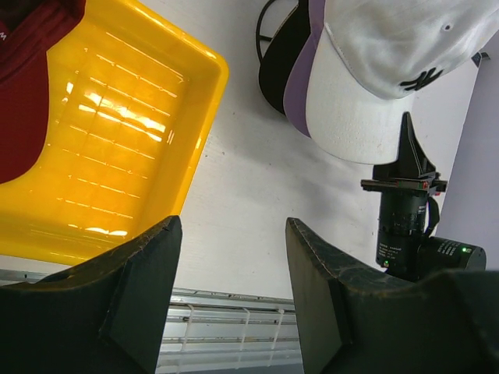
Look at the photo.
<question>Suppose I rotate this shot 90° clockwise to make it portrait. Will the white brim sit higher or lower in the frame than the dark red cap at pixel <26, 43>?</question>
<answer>Lower</answer>
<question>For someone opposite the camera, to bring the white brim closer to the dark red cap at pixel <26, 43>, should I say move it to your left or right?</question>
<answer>Right</answer>
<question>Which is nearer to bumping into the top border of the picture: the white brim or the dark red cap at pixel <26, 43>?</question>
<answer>The dark red cap</answer>
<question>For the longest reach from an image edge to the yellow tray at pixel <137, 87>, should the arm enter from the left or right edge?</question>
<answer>Right</answer>
